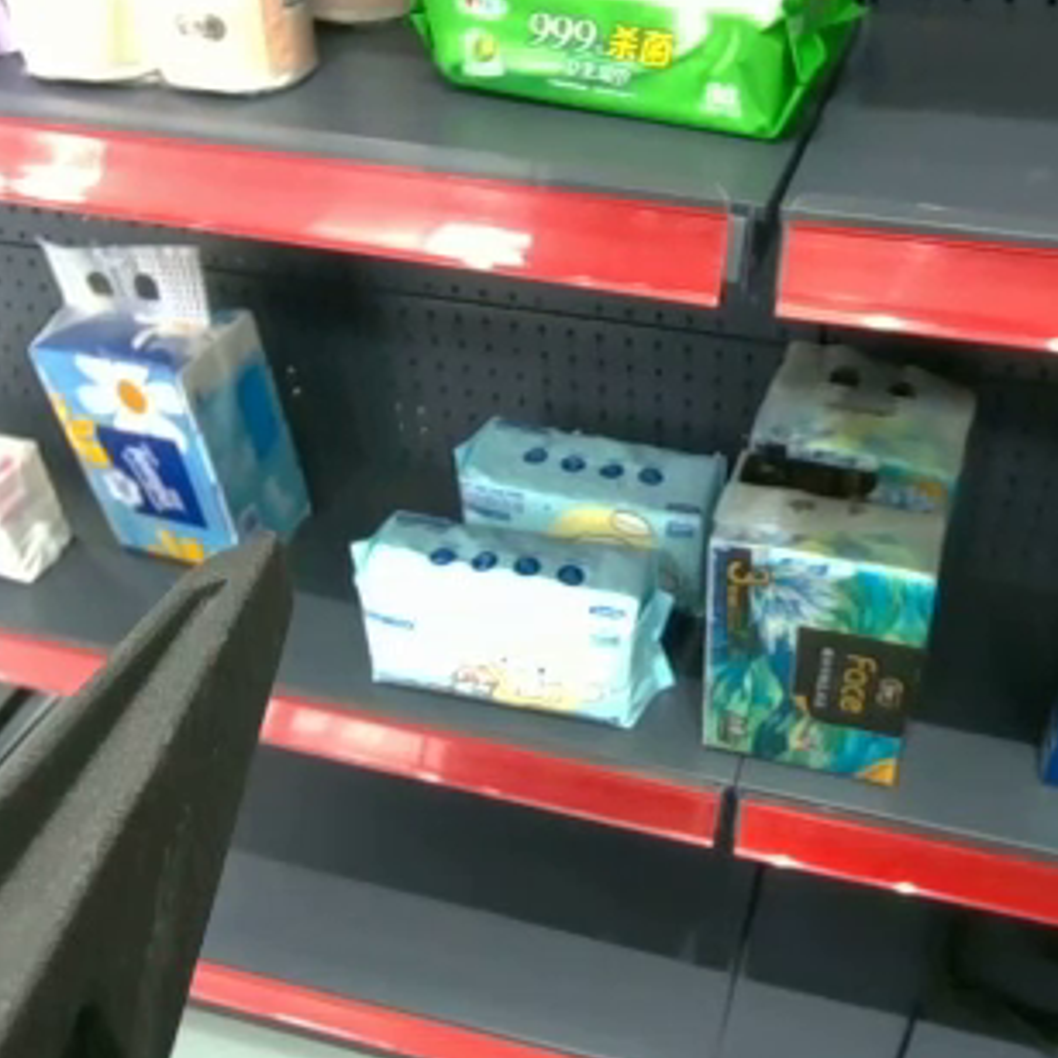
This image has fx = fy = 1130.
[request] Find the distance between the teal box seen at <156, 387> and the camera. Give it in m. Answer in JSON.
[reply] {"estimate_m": 0.764}
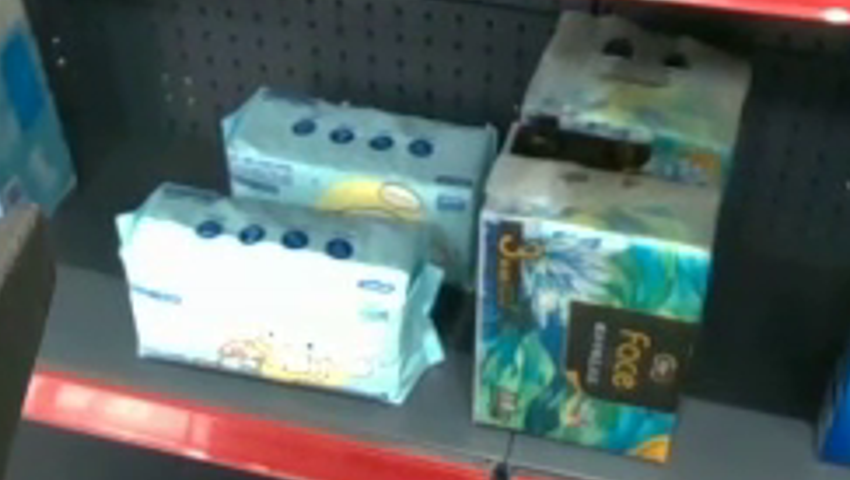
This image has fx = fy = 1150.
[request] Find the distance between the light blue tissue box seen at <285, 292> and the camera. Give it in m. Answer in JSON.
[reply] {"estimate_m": 0.728}
